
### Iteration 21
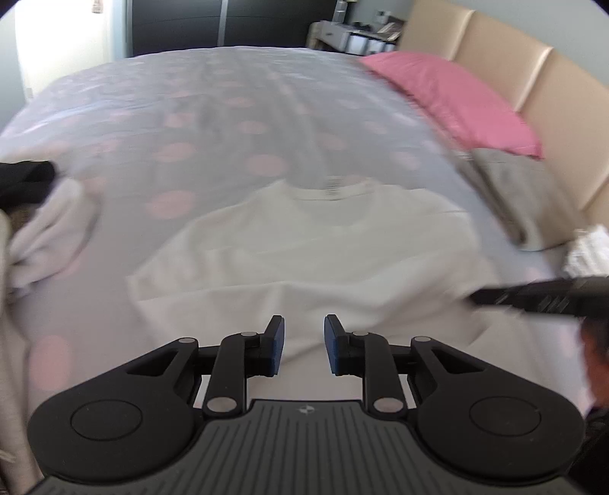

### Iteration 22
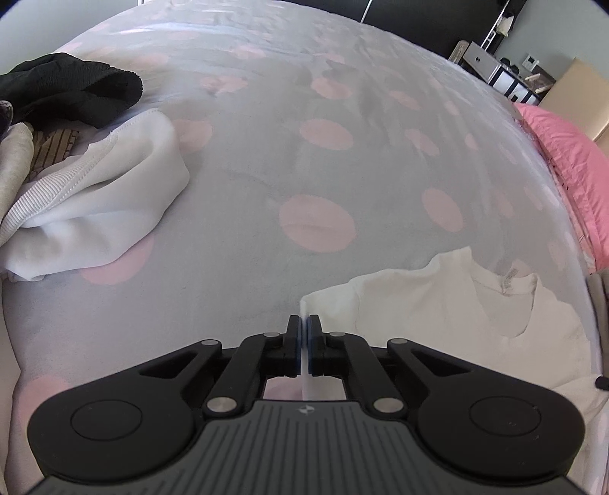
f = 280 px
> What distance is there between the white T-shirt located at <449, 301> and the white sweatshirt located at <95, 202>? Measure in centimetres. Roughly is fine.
33
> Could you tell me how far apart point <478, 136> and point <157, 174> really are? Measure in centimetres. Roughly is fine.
66
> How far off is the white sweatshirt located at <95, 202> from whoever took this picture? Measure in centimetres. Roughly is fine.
17
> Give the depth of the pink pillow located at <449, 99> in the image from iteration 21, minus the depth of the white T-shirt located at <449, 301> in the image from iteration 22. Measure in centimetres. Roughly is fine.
51
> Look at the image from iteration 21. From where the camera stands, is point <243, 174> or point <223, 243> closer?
point <223, 243>
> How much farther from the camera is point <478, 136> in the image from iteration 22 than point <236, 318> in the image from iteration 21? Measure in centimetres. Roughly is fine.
25
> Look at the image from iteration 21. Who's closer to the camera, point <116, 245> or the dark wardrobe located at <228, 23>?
point <116, 245>
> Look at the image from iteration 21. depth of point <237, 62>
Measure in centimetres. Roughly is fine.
87
